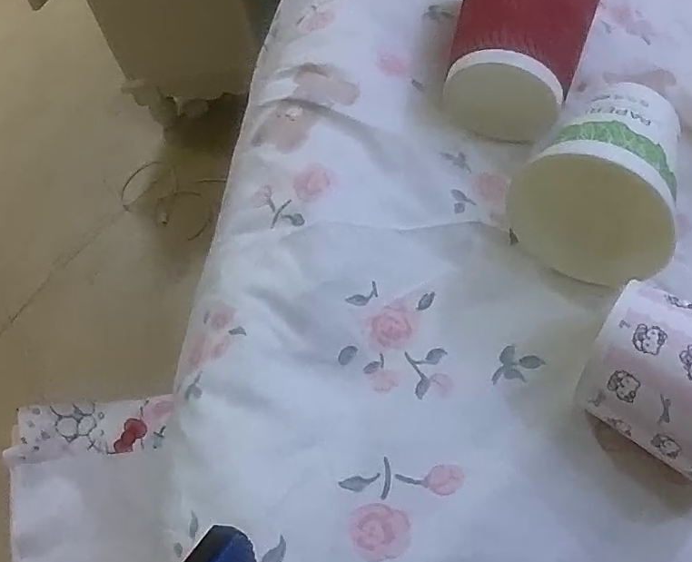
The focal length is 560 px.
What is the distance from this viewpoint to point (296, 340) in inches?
8.80

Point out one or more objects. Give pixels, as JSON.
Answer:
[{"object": "floor", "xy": [14, 173]}]

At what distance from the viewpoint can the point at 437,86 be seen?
294 millimetres

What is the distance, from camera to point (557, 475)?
0.617 feet

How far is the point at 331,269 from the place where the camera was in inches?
9.24

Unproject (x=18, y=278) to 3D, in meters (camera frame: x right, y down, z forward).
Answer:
(-0.645, -0.033, 0.958)

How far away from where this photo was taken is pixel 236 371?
219mm

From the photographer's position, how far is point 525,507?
0.600ft

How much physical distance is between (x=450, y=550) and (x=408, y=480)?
1.17 inches

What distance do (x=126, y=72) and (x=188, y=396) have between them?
0.865 metres

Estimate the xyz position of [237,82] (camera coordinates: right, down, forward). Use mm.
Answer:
(-195, -334, 896)

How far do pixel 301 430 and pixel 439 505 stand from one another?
0.058 metres

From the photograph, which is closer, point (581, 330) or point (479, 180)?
point (581, 330)

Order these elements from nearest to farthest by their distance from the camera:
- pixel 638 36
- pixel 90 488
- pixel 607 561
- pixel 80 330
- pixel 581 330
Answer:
pixel 607 561 → pixel 581 330 → pixel 638 36 → pixel 90 488 → pixel 80 330

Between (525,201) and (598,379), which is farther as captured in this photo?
(525,201)

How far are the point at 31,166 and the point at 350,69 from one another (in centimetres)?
109.3

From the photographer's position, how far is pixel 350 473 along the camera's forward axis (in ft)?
0.631

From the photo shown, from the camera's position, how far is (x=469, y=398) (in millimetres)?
208
